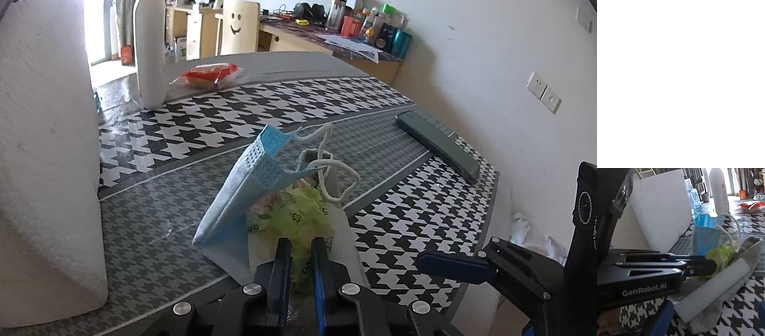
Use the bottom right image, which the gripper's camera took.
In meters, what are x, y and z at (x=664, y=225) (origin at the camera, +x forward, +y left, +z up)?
(0.268, 0.036, 0.055)

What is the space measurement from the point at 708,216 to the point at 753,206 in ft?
0.784

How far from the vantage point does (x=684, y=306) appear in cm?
12.4

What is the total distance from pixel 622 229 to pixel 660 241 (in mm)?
89

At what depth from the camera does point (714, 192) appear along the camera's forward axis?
335 millimetres

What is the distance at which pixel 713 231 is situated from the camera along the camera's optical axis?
16.0cm

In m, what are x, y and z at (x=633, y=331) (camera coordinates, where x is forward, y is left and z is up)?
(0.071, 0.035, -0.049)

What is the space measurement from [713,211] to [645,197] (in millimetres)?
262

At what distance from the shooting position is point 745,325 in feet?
0.354

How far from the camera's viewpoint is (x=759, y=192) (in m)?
2.264

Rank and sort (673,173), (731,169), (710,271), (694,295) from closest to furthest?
(694,295)
(710,271)
(673,173)
(731,169)

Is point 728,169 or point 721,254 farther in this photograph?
point 728,169

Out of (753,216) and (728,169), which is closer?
(753,216)

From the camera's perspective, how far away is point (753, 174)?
2.280 m

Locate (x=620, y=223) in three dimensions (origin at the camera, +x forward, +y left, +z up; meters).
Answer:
(0.244, 0.126, 0.059)

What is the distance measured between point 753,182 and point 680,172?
3.077 meters

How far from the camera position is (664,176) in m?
0.245

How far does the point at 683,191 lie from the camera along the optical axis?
1.012ft

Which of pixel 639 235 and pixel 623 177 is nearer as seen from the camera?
pixel 623 177

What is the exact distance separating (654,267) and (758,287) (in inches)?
5.00

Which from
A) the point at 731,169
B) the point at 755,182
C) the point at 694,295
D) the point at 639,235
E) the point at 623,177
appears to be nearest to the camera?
the point at 623,177

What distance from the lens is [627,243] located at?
0.278m

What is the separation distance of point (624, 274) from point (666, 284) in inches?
1.31
